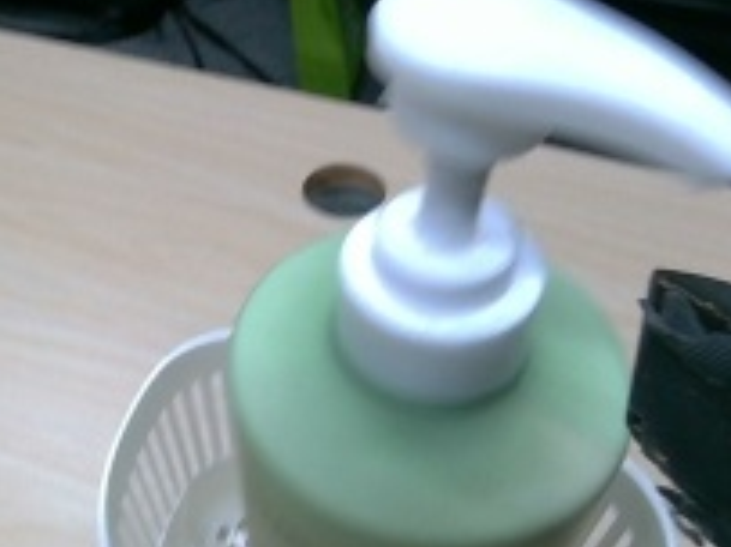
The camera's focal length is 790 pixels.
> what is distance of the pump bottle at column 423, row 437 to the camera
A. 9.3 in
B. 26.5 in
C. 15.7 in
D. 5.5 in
D. 5.5 in
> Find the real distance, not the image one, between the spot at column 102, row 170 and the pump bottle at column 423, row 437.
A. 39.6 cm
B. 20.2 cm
A. 39.6 cm
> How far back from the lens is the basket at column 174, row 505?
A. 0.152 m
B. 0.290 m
B. 0.290 m
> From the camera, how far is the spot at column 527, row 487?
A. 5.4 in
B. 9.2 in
A. 5.4 in
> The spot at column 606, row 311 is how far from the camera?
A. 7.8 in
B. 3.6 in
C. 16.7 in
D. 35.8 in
C. 16.7 in
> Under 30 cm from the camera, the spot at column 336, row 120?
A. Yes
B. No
B. No
